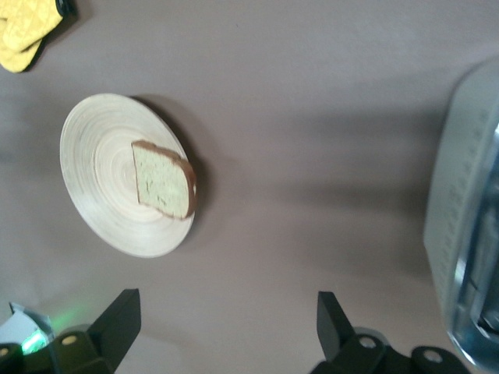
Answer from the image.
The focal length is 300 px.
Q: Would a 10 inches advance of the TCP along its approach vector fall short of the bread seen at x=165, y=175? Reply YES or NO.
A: YES.
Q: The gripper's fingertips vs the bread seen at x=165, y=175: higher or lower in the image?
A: Lower.
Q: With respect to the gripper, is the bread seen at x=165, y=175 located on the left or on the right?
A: left
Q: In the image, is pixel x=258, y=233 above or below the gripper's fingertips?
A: Above.
